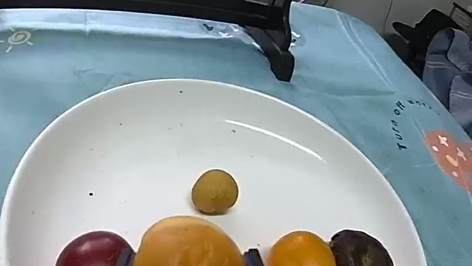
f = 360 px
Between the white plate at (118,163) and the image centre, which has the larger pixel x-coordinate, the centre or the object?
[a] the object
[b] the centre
b
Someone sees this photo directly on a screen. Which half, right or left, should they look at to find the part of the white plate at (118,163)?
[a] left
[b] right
a
